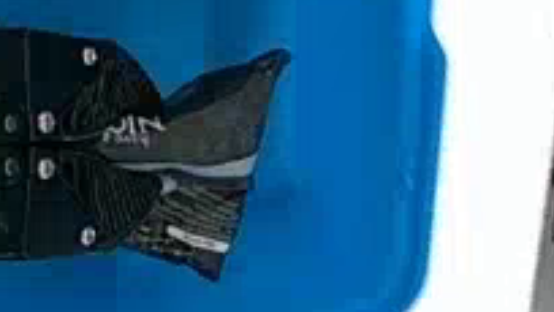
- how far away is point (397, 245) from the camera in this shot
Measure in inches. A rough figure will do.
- 10 inches
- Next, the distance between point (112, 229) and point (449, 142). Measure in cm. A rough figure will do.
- 21 centimetres
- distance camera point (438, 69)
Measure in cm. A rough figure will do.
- 22 centimetres
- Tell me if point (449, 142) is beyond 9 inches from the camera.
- Yes
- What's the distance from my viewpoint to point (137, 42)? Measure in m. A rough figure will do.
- 0.24 metres
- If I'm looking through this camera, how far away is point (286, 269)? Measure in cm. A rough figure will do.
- 26 centimetres
